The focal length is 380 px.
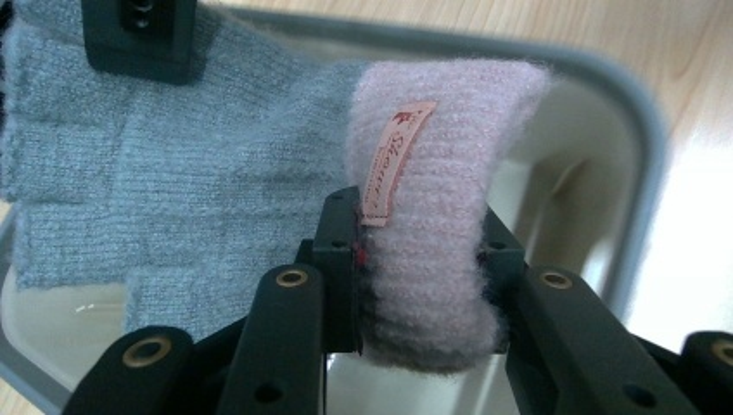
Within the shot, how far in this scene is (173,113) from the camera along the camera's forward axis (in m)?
0.130

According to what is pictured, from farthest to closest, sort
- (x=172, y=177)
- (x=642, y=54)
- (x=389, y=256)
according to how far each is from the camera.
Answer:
1. (x=642, y=54)
2. (x=172, y=177)
3. (x=389, y=256)

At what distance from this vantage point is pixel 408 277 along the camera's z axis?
0.083 m

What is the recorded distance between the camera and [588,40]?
21.4cm

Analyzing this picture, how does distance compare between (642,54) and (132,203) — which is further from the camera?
(642,54)

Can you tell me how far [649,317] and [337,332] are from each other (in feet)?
0.547

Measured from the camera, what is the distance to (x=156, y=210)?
0.112 meters

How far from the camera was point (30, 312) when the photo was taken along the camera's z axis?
0.642ft

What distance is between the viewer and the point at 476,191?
0.084m

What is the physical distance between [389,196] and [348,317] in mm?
30

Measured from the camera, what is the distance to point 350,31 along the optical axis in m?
0.160

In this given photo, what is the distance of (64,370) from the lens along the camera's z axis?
0.173m

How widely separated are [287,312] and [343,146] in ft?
0.235

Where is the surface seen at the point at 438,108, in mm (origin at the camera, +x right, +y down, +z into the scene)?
(19, -25, 94)

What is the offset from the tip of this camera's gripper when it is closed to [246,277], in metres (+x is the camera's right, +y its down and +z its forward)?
(-0.047, 0.015, 0.003)

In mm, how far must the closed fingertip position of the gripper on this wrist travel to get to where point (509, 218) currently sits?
109

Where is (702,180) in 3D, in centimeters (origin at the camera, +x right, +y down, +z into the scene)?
(16.3, -1.3, 17.9)

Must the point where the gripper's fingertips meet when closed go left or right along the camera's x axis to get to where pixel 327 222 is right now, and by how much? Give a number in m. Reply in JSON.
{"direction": "left", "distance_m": 0.019}

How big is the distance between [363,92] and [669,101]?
0.579 feet

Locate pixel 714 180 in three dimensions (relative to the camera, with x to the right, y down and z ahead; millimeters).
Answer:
(167, -13, 177)

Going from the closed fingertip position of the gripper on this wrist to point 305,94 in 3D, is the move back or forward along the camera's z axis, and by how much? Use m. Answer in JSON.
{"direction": "forward", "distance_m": 0.019}

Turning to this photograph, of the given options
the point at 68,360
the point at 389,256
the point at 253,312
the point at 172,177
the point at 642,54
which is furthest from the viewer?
the point at 642,54

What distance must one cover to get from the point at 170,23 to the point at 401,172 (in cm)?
6.8

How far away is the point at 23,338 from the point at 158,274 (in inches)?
5.41

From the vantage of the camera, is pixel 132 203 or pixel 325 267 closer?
pixel 325 267

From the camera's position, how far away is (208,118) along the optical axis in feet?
0.401
